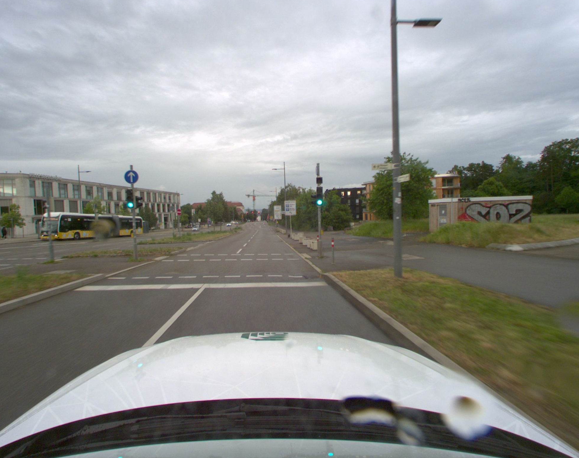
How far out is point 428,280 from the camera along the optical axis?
7087 millimetres

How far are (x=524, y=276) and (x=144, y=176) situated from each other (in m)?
13.2

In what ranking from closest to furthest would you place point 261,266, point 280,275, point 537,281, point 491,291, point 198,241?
point 491,291 → point 537,281 → point 280,275 → point 261,266 → point 198,241

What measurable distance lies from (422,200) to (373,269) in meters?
19.0

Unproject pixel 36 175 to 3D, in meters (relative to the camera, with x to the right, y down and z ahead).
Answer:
(-54.51, -11.39, 56.49)

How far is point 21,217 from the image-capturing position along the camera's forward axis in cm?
5335

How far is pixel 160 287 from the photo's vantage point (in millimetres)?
6841

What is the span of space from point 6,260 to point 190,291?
42.6 ft

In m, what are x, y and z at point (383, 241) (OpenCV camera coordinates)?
(6.36, 0.82, 20.75)

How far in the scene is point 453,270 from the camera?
8.61m

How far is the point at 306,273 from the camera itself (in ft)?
30.4

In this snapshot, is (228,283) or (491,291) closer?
(491,291)

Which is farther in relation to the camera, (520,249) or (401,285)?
(520,249)

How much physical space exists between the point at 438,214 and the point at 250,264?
57.0 feet

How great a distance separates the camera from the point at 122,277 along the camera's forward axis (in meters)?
8.13

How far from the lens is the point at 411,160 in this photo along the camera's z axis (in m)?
27.1

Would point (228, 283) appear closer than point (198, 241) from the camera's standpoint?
Yes

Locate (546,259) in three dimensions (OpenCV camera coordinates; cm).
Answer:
(797, 93, 995)

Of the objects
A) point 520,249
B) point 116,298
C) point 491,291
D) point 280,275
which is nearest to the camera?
point 116,298

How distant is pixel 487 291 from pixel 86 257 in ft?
52.3

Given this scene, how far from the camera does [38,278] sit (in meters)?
6.96

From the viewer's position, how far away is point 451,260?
413 inches

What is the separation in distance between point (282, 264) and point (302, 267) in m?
1.05
